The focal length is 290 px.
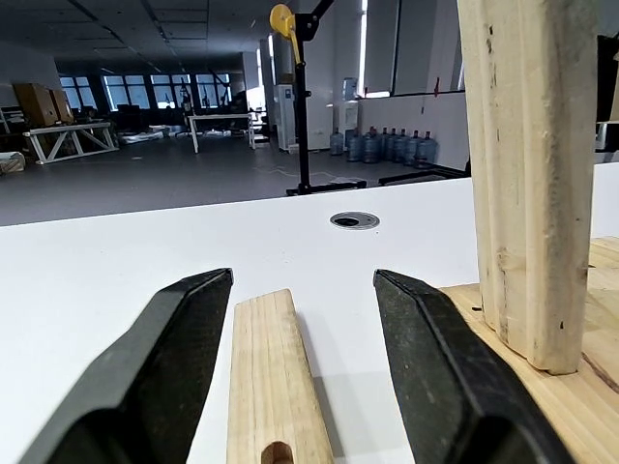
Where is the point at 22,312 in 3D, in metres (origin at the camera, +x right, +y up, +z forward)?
(-0.212, -0.044, 0.214)

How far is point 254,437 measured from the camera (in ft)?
0.362

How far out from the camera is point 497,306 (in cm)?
13.4

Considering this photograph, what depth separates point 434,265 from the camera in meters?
0.258

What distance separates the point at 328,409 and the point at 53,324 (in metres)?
0.197

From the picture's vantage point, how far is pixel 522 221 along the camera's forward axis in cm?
10.8

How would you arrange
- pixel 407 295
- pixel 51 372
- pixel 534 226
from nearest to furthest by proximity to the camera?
pixel 407 295
pixel 534 226
pixel 51 372

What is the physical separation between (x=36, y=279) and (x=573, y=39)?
1.206 feet

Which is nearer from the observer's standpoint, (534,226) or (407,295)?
(407,295)

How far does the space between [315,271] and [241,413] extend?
14.8 cm

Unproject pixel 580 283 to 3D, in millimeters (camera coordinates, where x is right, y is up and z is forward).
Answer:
(100, -11, 108)

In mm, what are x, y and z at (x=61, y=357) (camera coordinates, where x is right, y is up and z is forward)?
(-149, -62, 175)

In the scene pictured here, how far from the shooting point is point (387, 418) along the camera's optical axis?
137 millimetres

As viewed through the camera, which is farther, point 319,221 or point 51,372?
point 319,221

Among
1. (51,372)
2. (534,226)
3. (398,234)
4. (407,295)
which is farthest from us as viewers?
(398,234)

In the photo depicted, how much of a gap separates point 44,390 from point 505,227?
0.235 metres

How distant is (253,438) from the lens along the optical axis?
4.33 inches

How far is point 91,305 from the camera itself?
0.220m

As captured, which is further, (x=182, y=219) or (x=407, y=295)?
(x=182, y=219)

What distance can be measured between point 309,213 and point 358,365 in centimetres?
25.1

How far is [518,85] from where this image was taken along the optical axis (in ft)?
0.300

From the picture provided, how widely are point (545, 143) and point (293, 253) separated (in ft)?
0.718

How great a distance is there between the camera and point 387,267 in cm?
25.9
